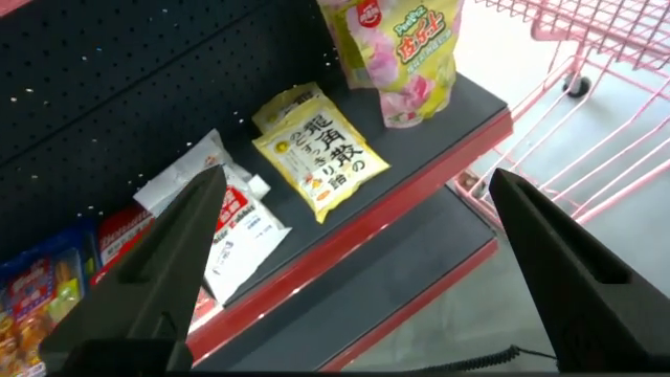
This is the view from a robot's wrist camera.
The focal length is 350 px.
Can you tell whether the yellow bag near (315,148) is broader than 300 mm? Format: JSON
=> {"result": false}
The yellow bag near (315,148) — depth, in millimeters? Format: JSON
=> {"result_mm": 531}
